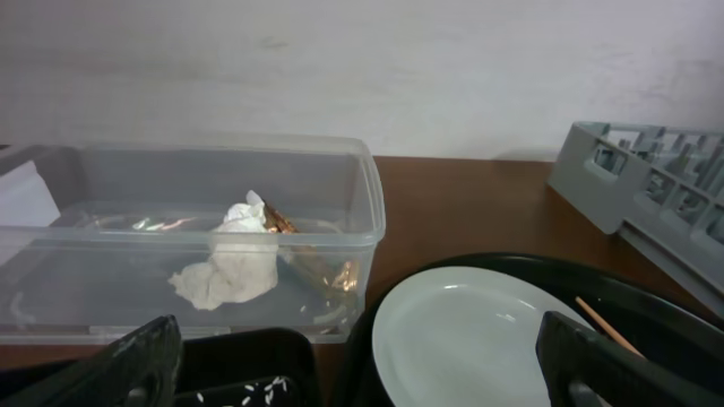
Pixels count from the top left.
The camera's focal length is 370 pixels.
Report the distance the box at <114, 208> lies ahead of the fingertips along the gripper's heading. A rough figure will do. Tell me briefly.
Answer: 29 cm more.
How should I move, left or right, to get my gripper in line with the box at <114, 208>? Tell me briefly.
Answer: Left, I think.
